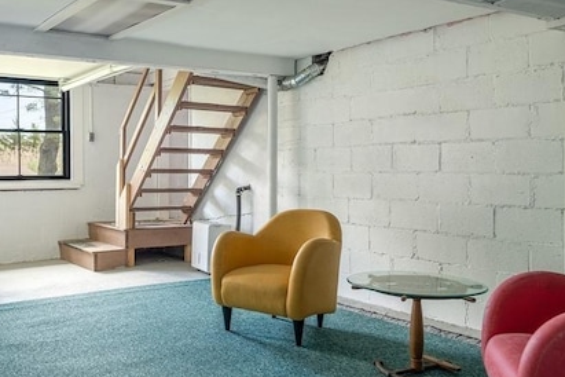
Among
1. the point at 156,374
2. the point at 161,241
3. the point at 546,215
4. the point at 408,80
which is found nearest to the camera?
the point at 156,374

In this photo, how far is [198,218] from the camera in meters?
6.81

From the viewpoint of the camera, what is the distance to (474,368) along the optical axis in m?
3.31

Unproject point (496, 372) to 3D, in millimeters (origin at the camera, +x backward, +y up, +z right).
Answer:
(-2289, -694, 803)

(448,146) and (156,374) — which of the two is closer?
(156,374)

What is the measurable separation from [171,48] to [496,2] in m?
2.53

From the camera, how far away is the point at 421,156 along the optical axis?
4.24 meters

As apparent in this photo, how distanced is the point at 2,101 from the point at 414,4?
4.99m

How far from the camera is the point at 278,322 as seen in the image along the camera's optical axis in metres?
4.07

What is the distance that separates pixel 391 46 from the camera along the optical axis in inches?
175

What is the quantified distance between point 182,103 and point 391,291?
3250mm

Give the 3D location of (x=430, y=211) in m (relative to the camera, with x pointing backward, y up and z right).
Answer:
(-4.19, -0.16, 1.03)

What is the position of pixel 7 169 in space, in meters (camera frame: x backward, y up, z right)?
(-6.50, 0.22, -3.24)

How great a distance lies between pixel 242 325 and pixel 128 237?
8.70ft

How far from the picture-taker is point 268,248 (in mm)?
4147

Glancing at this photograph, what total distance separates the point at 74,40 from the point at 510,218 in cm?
319

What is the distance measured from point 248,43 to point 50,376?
2.86 meters

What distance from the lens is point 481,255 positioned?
389 centimetres

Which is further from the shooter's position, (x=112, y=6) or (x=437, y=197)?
(x=437, y=197)

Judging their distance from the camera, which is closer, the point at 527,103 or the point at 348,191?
the point at 527,103

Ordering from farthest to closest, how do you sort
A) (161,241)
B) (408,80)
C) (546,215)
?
(161,241), (408,80), (546,215)

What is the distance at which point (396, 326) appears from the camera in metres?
4.12

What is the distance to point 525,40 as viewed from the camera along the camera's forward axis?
11.9 feet
